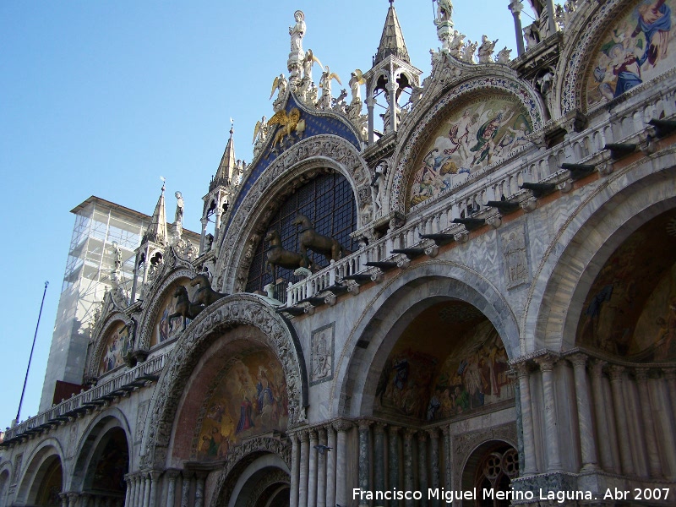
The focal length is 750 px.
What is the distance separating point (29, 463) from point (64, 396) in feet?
10.4

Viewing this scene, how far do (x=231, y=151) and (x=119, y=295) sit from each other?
7.52 m

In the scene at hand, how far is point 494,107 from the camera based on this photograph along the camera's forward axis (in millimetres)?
15656

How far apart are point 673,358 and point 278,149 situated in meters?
14.0

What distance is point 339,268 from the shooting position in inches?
591

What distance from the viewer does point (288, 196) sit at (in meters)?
22.1

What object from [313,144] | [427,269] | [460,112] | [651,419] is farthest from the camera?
[313,144]

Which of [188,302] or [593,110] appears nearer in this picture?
[593,110]

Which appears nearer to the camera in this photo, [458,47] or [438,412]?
[438,412]

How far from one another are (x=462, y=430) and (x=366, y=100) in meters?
9.45

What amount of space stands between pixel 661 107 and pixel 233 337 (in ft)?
35.6

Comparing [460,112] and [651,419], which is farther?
[460,112]

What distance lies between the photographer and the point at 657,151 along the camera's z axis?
9664 mm

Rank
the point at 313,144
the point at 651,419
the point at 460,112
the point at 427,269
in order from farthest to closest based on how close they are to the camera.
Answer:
the point at 313,144
the point at 460,112
the point at 427,269
the point at 651,419

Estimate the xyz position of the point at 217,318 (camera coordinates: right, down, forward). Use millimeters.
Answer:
(-2843, 1526, 17781)

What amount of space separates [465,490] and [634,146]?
6.54 metres

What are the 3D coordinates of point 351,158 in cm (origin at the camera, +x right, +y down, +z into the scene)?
(35, -240, 1903)

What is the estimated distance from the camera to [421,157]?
1708 centimetres

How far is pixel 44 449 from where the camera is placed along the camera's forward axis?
25.2m

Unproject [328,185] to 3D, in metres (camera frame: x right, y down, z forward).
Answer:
(-0.26, -1.85, 20.53)

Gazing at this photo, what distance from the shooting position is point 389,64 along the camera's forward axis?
18.8m

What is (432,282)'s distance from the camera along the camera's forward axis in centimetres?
1286

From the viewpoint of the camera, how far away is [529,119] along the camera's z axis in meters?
14.7
